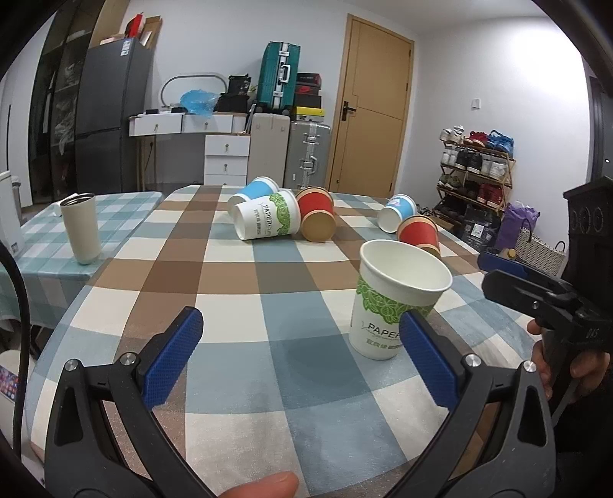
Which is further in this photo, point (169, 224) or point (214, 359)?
point (169, 224)

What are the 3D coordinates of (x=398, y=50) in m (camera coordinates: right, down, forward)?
(1.215, -2.388, 2.005)

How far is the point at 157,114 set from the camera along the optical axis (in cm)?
134.5

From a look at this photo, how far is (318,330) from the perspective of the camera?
20.7 centimetres

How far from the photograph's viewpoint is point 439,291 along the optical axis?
0.454 ft

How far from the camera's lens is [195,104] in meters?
1.454

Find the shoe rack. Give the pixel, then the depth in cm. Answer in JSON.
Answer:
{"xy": [475, 172], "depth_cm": 142.7}

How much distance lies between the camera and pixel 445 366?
69 millimetres

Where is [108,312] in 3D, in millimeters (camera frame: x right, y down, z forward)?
(-194, 71, 171)

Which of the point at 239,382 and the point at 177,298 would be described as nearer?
the point at 239,382

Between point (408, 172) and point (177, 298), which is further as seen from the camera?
point (408, 172)

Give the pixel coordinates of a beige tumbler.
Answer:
(81, 228)

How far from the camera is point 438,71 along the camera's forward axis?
5.896 ft

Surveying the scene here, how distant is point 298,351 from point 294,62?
6.710 ft

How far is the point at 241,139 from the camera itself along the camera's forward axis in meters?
1.654

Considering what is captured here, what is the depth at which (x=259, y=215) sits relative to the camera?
33.2 cm

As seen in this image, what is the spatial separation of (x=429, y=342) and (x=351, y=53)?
2879 mm

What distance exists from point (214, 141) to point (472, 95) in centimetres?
237.4

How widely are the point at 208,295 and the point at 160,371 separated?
0.542 ft
